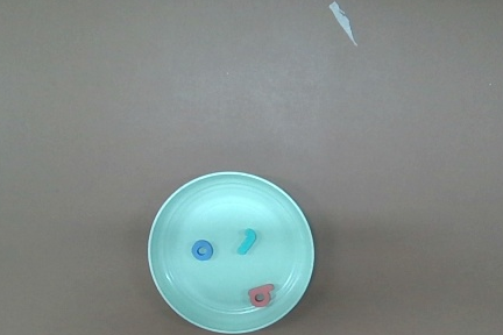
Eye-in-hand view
Q: is the green plate at (253, 225) over 50 centimetres wide
(yes/no)
A: no
Q: Tell me the distance from the camera to the green plate at (253, 225). (in cm) A rough figure will do. Write numbers in words.
A: fifty-five centimetres
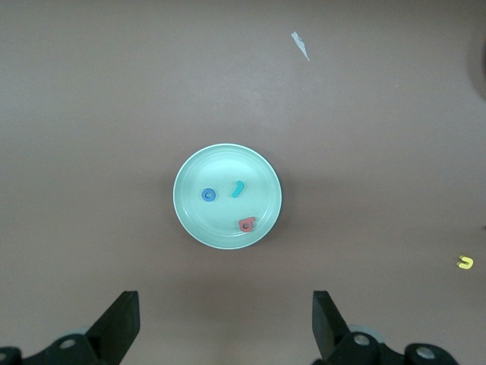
Q: Tell me the distance from the camera to the green plate at (225, 167). (in cm) A rough figure will do. Write numbers in words.
A: fifty-five centimetres
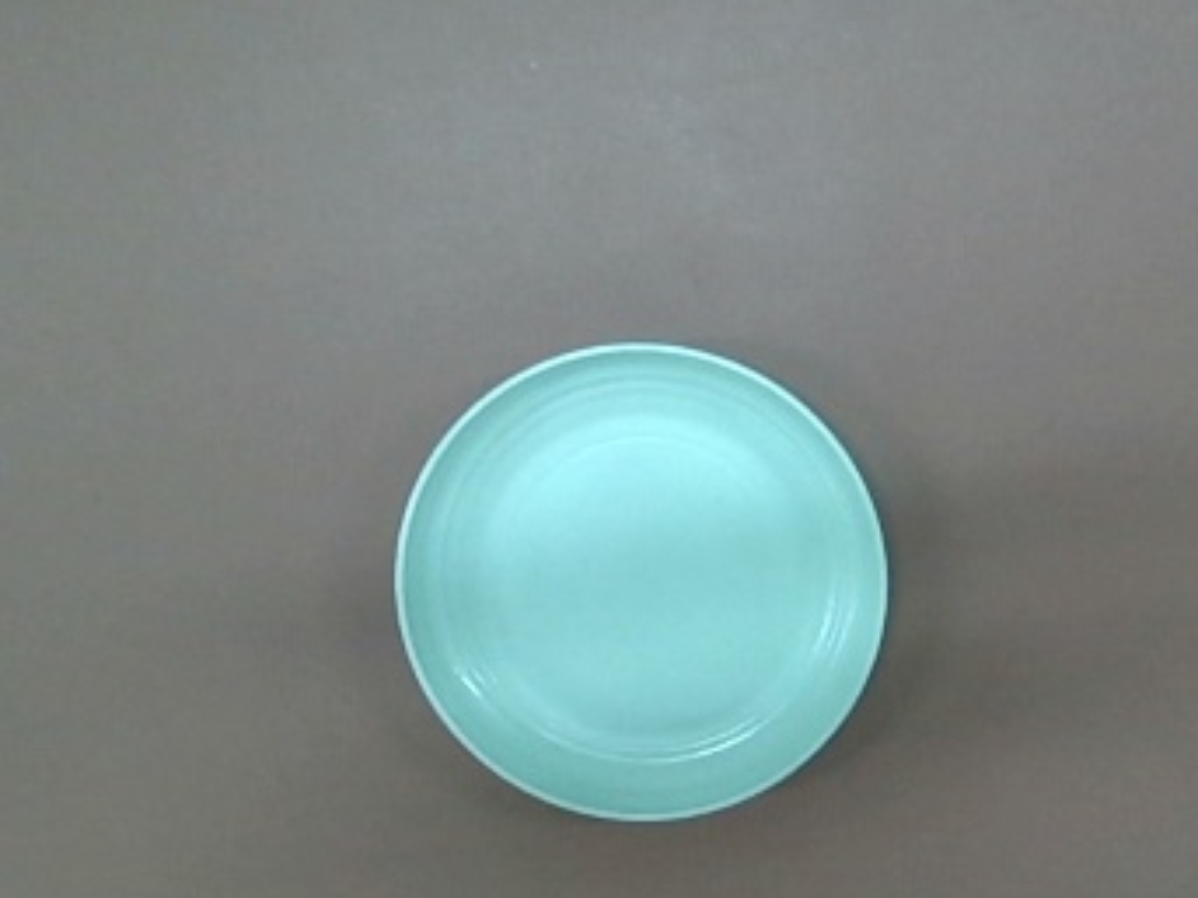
Q: Tell me the distance from the camera to the green plate at (637, 567). (in cm) A rough figure will do. Write numbers in words.
A: fifty-seven centimetres
